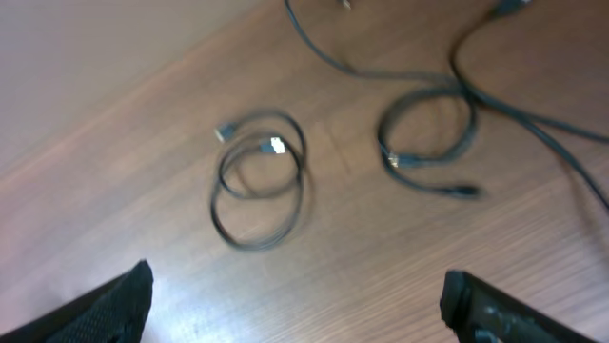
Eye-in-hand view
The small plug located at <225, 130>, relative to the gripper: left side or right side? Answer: Left.
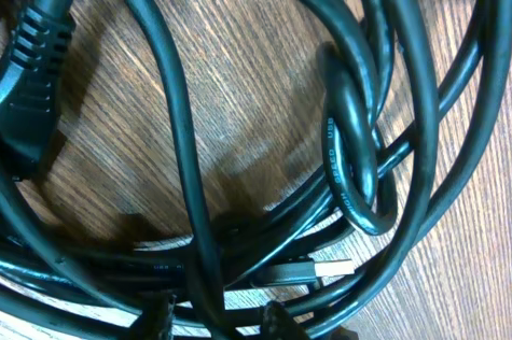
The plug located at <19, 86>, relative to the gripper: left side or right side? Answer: Left.
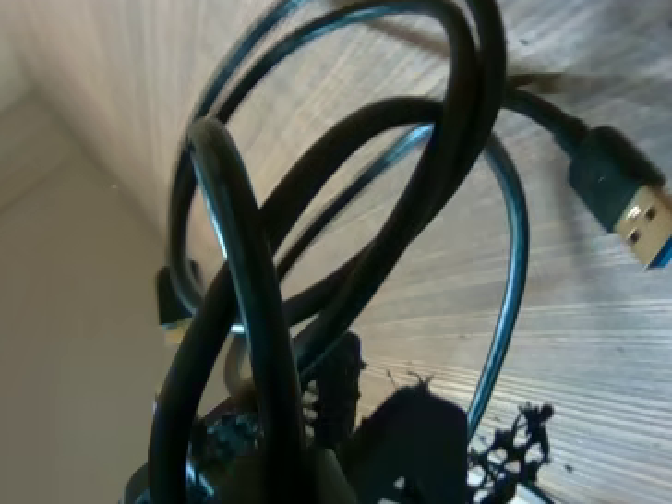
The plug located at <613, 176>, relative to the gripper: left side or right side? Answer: Right.
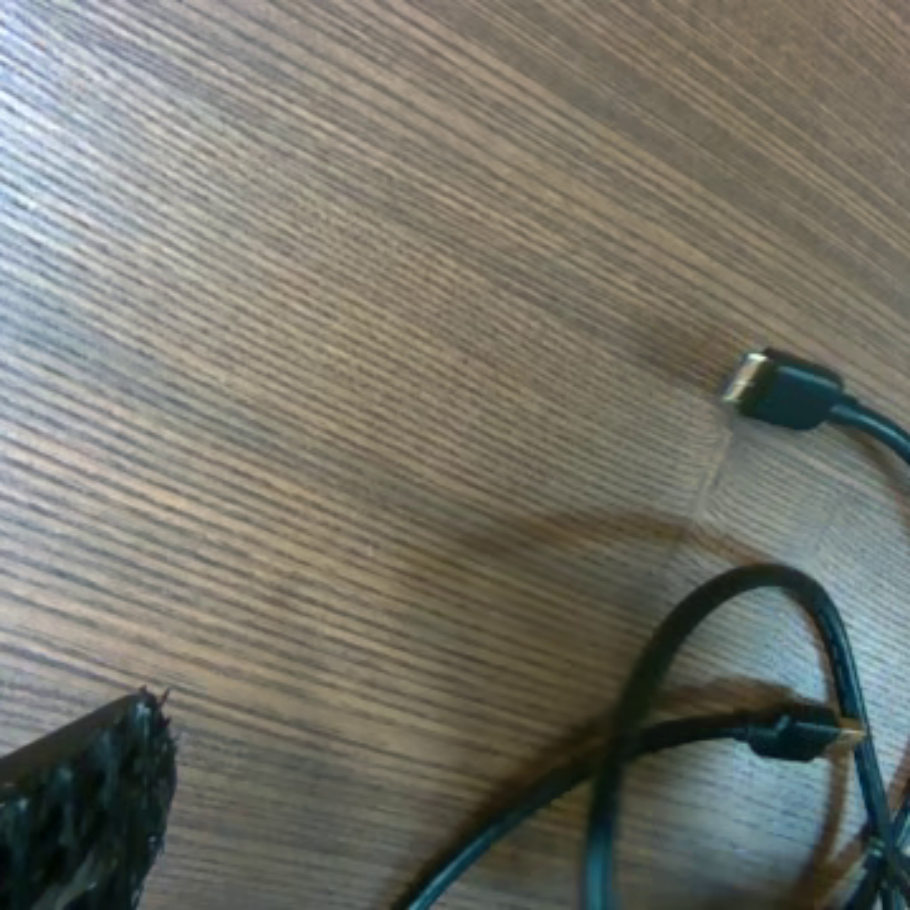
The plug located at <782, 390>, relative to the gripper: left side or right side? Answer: Right.
